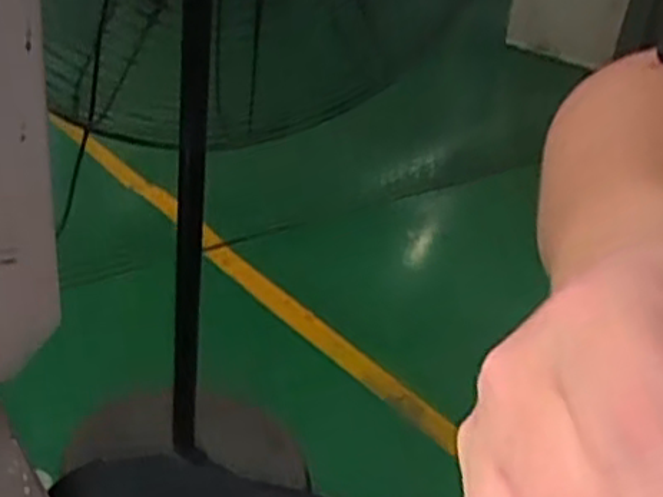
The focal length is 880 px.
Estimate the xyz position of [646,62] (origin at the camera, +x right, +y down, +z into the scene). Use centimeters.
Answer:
(12.3, -7.4, 39.1)

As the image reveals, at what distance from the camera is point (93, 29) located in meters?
0.917

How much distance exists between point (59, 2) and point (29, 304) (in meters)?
0.507

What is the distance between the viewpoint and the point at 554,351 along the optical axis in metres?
0.195

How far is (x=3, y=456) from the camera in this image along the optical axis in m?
0.406

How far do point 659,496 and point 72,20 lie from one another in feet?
2.769

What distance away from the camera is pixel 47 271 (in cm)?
43.7

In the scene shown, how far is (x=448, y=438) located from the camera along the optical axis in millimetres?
1548

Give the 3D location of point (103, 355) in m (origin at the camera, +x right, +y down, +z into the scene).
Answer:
(-0.435, 0.205, 1.628)

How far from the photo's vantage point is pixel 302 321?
1693 millimetres

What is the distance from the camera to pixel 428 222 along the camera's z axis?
2528 millimetres

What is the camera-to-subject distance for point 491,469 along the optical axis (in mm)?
207

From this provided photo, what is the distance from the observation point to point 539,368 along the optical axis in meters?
0.199

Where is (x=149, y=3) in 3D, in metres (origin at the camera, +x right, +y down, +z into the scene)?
(-0.164, -0.220, 0.788)
